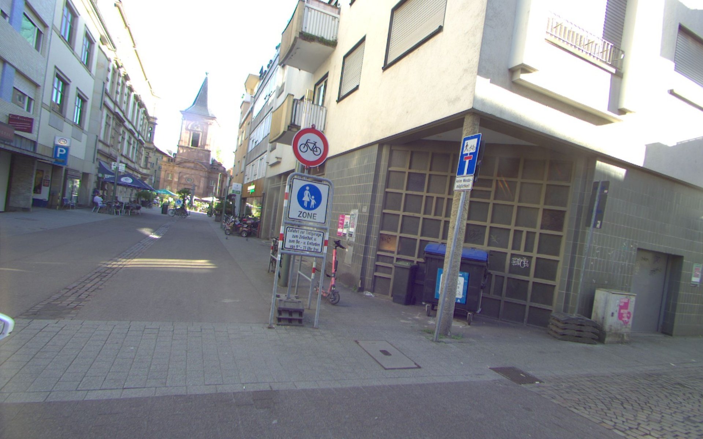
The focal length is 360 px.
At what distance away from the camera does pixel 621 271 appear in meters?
7.80

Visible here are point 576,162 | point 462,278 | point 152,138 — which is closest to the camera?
point 462,278

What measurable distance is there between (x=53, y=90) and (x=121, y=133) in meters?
19.1

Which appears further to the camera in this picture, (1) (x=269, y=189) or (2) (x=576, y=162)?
(1) (x=269, y=189)

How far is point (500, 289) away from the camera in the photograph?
26.0ft

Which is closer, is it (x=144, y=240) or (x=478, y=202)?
(x=478, y=202)

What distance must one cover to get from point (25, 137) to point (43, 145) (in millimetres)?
2486

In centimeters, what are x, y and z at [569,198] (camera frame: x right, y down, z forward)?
(448, -61, 750)

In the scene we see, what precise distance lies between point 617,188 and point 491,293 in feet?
10.9

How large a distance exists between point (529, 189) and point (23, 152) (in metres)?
18.9

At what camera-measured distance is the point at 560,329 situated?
6.99 metres

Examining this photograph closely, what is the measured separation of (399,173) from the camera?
880cm

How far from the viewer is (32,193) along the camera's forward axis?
58.7 ft

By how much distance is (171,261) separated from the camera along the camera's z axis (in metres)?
9.98

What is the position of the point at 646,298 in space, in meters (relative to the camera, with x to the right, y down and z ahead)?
(7.20, 1.63, 8.85)

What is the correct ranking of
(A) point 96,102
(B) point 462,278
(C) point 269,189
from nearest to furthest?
(B) point 462,278, (C) point 269,189, (A) point 96,102

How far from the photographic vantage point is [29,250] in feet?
27.9

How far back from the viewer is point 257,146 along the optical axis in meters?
27.9

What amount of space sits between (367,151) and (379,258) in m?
2.73

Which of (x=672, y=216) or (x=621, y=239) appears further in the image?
(x=672, y=216)

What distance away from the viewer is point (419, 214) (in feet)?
28.2

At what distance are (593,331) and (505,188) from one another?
3.21m

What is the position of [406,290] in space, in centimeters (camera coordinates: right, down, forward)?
(119, 132, 806)
